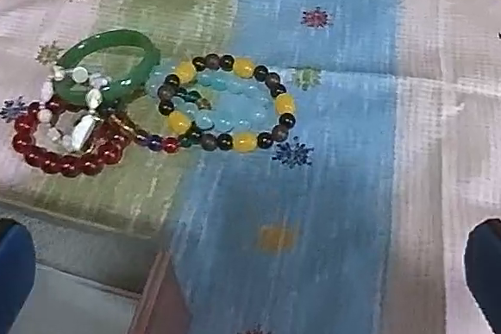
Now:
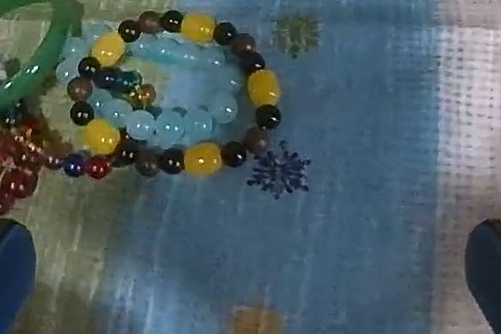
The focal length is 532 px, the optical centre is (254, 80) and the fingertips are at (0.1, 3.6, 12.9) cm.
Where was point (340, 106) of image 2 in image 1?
[333, 118]
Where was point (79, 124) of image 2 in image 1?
[164, 114]
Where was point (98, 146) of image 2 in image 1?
[176, 128]
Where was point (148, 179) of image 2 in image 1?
[207, 152]
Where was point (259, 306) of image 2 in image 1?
[279, 226]
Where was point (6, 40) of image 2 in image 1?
[100, 65]
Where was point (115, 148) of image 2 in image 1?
[187, 130]
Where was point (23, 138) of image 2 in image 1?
[120, 121]
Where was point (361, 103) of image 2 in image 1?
[347, 117]
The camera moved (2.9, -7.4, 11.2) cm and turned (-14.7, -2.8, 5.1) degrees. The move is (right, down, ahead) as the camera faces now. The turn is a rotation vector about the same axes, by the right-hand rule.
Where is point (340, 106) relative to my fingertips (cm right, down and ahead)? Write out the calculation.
In image 1: (333, 118)
Lens distortion: small
With the camera's turn undone = (333, 118) rotated by (14.7, 2.8, -5.1) degrees = (358, -28)
Shift in y = -28 - 106 = -134 px
Pixels from centre = -28 - 80 = -108 px
Depth = (focal length * move down - pixels from centre * move ahead) / shift = (532 * (-7.4) - (-108) * 11.2) / (-134) = (-3936.8 - (-1209.6)) / (-134) = -2727.2 / (-134) = 20.4 cm
Right of the camera = (x - centre x) * depth / focal length = (340 - 254) * 20.4 / 532 = 3.3 cm
Down from the camera = (y - centre y) * depth / focal length = (106 - 80) * 20.4 / 532 = 1.0 cm
From the fingertips = (right, down, depth) - fingertips = (3.3, 1.0, 20.4) - (0.1, 3.6, 12.9) = (3.2, -2.6, 7.5) cm
If I closed now, would that point be between the fingertips? no
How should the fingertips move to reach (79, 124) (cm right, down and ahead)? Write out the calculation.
In image 1: (164, 114)
Lens distortion: small
With the camera's turn undone = (164, 114) rotated by (14.7, 2.8, -5.1) degrees = (187, -17)
Shift in y = -17 - 124 = -141 px
Pixels from centre = -17 - 80 = -97 px
Depth = (focal length * move down - pixels from centre * move ahead) / shift = (532 * (-7.4) - (-97) * 11.2) / (-141) = (-3936.8 - (-1086.4)) / (-141) = -2850.4 / (-141) = 20.2 cm
Right of the camera ~ -6.9 cm
Down from the camera ~ 1.8 cm
From the fingertips = (right, down, depth) - fingertips = (-6.9, 1.8, 20.2) - (0.1, 3.6, 12.9) = (-7.0, -1.8, 7.3) cm
If I closed now, would that point be between the fingertips? no
